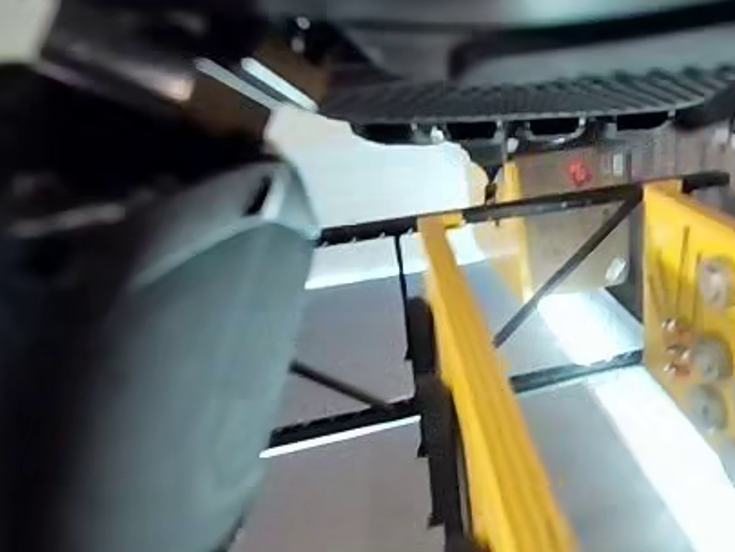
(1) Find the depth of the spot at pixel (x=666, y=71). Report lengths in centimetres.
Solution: approx. 6.1 cm
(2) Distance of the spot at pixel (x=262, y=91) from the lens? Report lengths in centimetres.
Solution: approx. 6.6 cm
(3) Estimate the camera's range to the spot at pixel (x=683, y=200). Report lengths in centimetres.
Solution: approx. 96.7 cm
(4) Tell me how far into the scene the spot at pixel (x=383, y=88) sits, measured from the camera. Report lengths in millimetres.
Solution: approx. 71 mm
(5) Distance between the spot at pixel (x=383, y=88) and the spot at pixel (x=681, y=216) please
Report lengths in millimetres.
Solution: approx. 1072 mm
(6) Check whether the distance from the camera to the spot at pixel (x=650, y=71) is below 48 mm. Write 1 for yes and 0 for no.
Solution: 0
